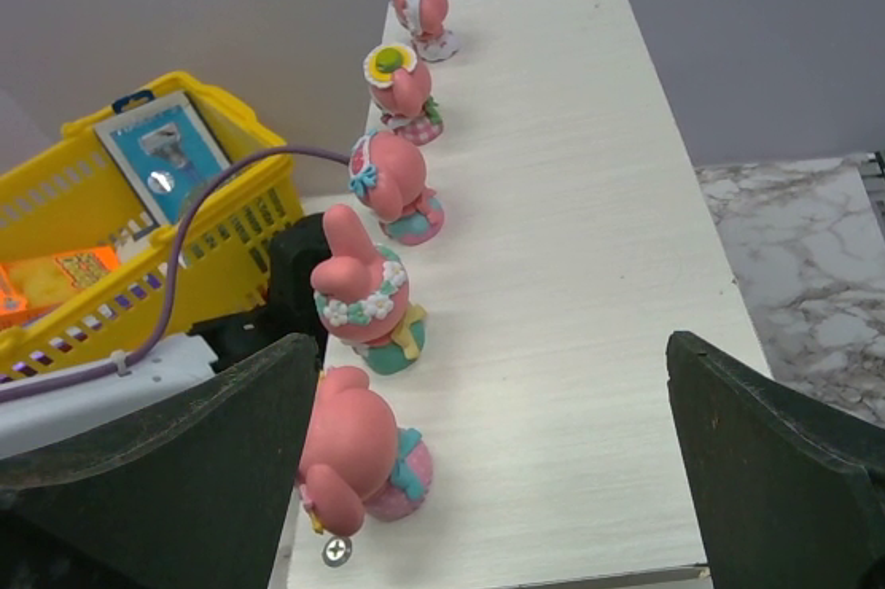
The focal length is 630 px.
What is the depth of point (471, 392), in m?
0.275
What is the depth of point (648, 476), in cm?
23.5
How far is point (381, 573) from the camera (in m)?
0.230
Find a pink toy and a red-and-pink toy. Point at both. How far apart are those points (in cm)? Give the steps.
Pink toy: at (362, 465), depth ≈ 21.1 cm
Red-and-pink toy: at (419, 0), depth ≈ 43.0 cm
Gap across the image ≈ 25.1 cm
Depth gap = 43.0 - 21.1 = 21.9 cm
Total distance = sqrt(gap across the image^2 + depth gap^2) = sqrt(25.1^2 + 21.9^2) = 33.3 cm
